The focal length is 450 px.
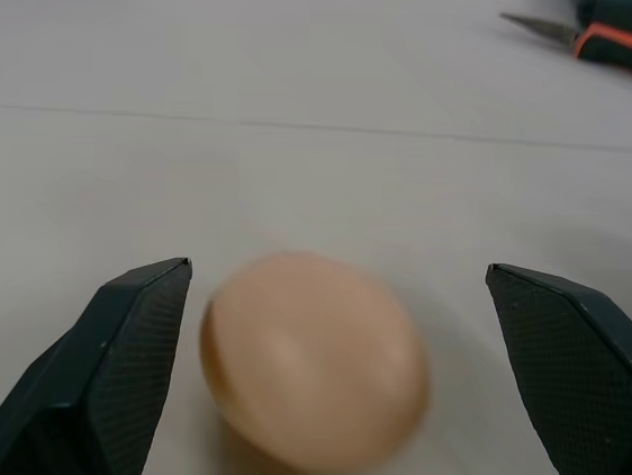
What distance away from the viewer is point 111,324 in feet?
0.213

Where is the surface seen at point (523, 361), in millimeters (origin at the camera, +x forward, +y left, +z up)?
(86, -40, -24)

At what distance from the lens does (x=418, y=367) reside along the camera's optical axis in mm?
91

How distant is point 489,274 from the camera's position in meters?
0.100

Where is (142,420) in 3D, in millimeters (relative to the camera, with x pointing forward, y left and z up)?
(71, 29, -30)

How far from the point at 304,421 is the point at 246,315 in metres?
0.025

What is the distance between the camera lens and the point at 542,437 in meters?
0.078

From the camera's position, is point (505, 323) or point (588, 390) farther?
point (505, 323)

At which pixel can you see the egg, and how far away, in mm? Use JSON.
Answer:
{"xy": [313, 359], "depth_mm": 84}

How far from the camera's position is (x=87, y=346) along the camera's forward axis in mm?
61

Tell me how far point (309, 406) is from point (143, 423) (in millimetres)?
28

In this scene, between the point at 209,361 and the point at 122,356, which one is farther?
the point at 209,361

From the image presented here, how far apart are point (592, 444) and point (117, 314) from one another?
0.245 ft

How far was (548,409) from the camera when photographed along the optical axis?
0.077m

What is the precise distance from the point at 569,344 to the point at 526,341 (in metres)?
0.013

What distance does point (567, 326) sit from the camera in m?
0.073

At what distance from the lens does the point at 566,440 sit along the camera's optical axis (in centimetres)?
7.1
